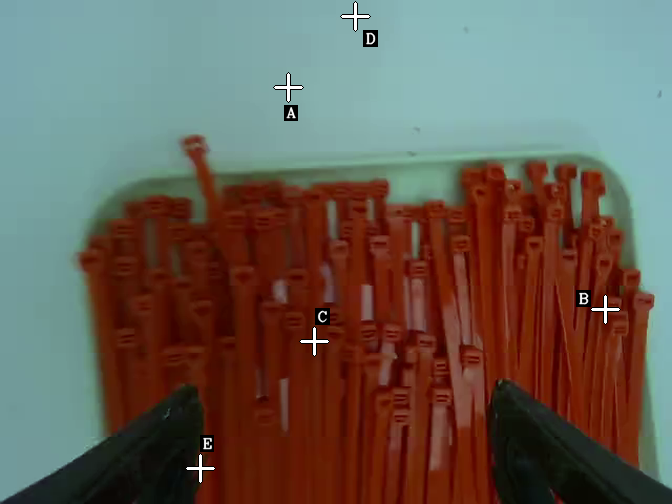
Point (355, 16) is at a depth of 21 centimetres.
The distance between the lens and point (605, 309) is 20 centimetres.
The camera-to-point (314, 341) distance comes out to 18 centimetres.
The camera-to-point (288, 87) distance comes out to 20 centimetres.
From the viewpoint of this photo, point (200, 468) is 17 centimetres away.
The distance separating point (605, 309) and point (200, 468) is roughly 20 centimetres.
